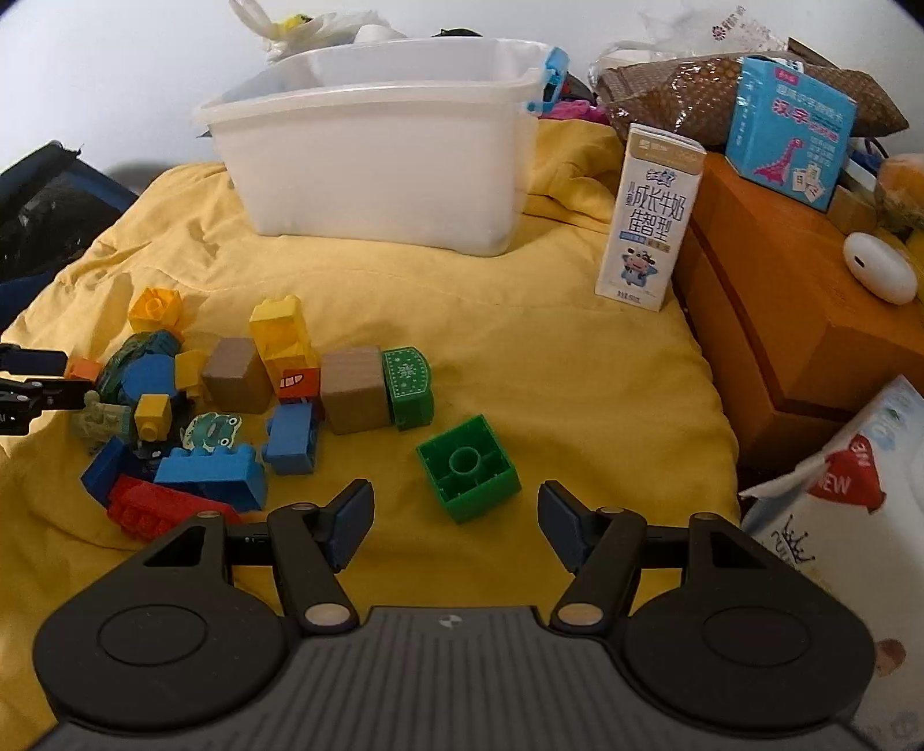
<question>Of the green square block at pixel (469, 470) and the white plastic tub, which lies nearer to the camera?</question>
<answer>the green square block</answer>
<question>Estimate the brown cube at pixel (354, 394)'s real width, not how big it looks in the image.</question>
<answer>1in</answer>
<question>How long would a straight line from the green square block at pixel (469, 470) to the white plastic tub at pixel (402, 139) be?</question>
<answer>8in</answer>
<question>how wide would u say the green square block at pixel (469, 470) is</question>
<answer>1in</answer>
